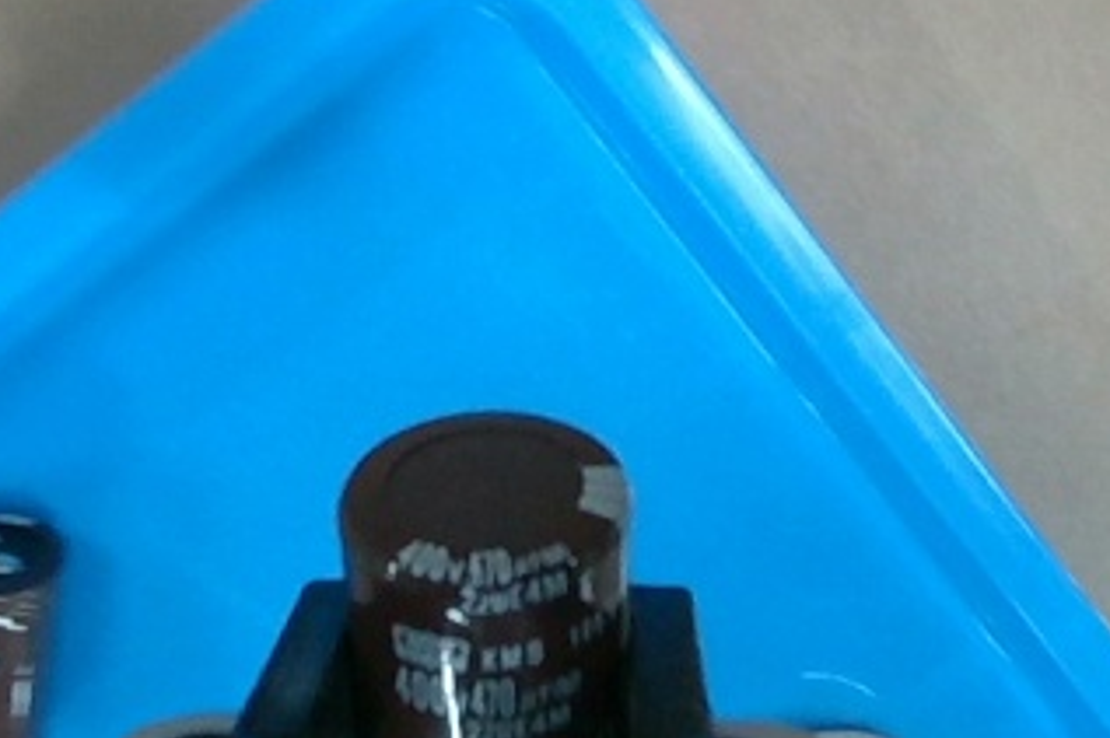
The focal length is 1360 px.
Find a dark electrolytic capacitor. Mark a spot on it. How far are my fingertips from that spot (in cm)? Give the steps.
Where the fingertips would meet: pixel (493, 709), depth ≈ 16.4 cm
Dark electrolytic capacitor: pixel (484, 522), depth ≈ 13.7 cm
Ahead = object depth - fingertip depth = 13.7 - 16.4 = -2.7 cm
Right of the fingertips ≈ 0.1 cm
Down from the fingertips ≈ -2.9 cm
Straight-line distance = √(ahead² + right² + down²) = √((-2.7)² + 0.1² + (-2.9)²) = 4.0 cm
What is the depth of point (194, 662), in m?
0.31
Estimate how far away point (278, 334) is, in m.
0.28
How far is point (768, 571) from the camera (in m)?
0.31
